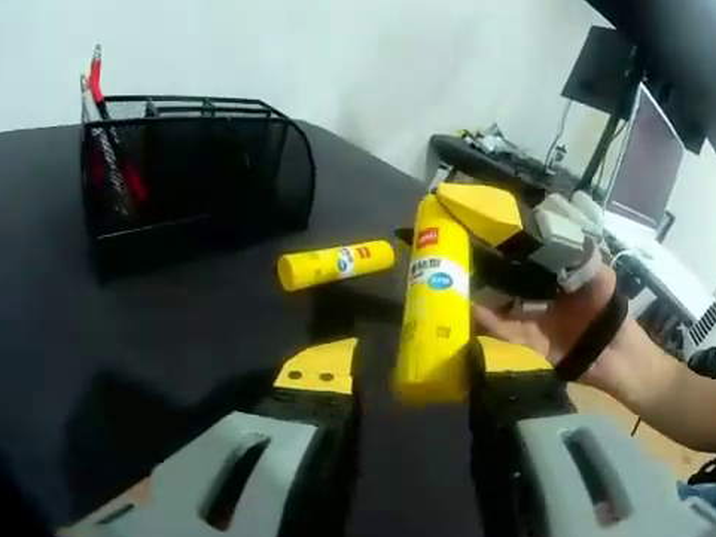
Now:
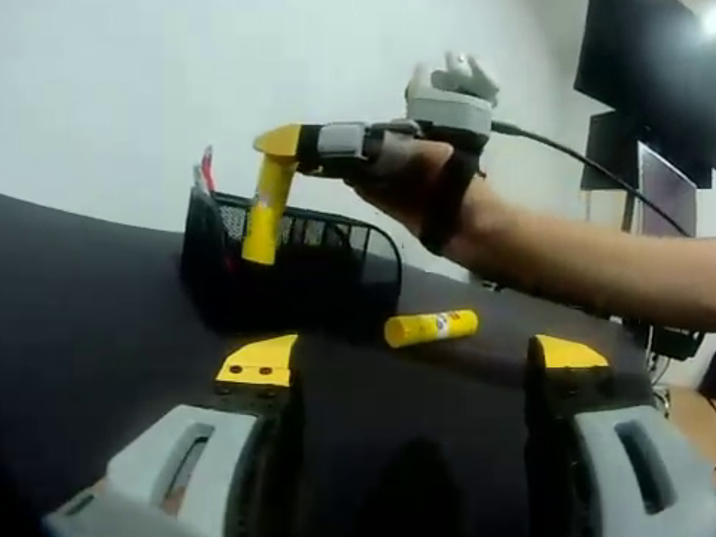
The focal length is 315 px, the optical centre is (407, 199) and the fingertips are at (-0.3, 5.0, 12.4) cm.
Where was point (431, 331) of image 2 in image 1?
[332, 272]
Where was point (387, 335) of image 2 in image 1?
[280, 274]
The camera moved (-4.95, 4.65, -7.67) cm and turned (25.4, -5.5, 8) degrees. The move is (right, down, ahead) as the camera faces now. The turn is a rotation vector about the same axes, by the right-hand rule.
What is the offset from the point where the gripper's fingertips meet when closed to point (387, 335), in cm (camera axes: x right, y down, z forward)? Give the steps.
Same point in image 1: (280, 274)
Lens distortion: small
With the camera's turn undone = (280, 274) rotated by (-25.4, 5.5, -8) degrees = (312, 466)
Disparity in y = 466 - 335 = 131 px
Pixels from centre = 466 - 199 = 267 px
Depth = (focal length * move down - pixels from centre * move ahead) / disparity = (315 * 4.65 - 267 * (-7.67)) / 131 = (1464.75 - (-2047.89)) / 131 = 3512.64 / 131 = 26.8 cm
Right of the camera ~ -1.8 cm
Down from the camera ~ 12.3 cm
Offset = (right, down, depth) - fingertips = (-1.8, 12.3, 26.8) - (-0.3, 5.0, 12.4) = (-1.5, 7.3, 14.4) cm
Would closing now pinch that exact spot? no
